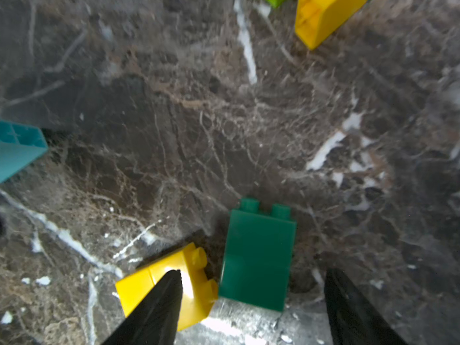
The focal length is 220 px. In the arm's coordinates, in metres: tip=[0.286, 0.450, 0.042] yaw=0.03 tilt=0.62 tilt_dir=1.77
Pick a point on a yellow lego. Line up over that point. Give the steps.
Yellow lego: pixel (188, 259)
Spot straight below the gripper: (253, 270)
Error right in the picture ≈ -0.033 m
Error up in the picture ≈ 0.003 m
Picture right, in the arm's axes = (cos(yaw), sin(yaw)) = (cos(0.03), sin(0.03)) = (1.000, 0.030)
Picture up, in the arm's axes = (-sin(yaw), cos(yaw)) = (-0.030, 1.000)
Move = error right × picture right + error up × picture up = -0.033 × (1.000, 0.030) + 0.003 × (-0.030, 1.000) = (-0.033, 0.002) m
New position = tip + move = (0.286, 0.450) + (-0.033, 0.002) = (0.253, 0.452) m
Length of the move = √((-0.033)² + 0.002²) = 0.033 m
Lined up to begin with (within 0.02 m)? 0.033 ≥ 0.02, so no
